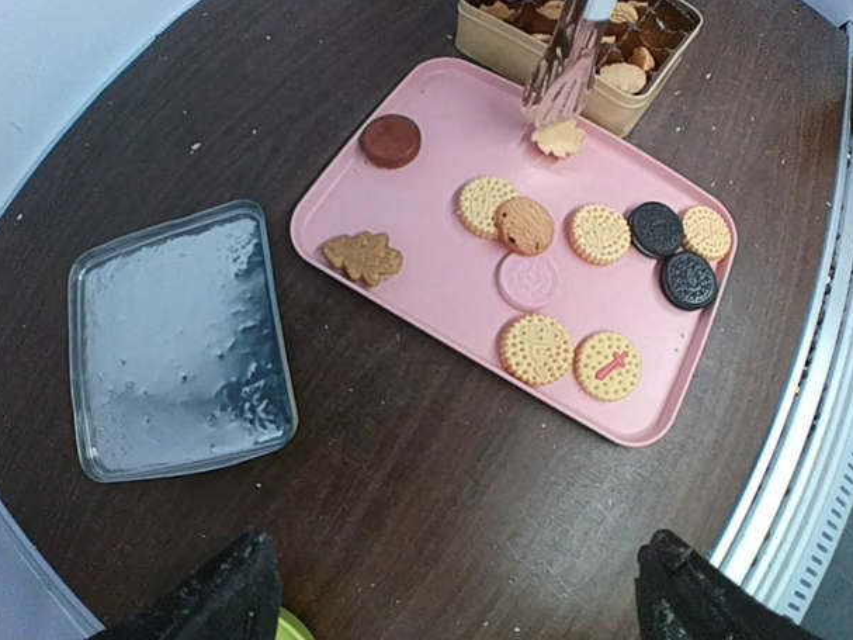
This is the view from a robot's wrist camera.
For the TCP to aim directly at the pink tray at (464, 109), the required in-plane correction is 0.5 cm to the right and 9.2 cm up.
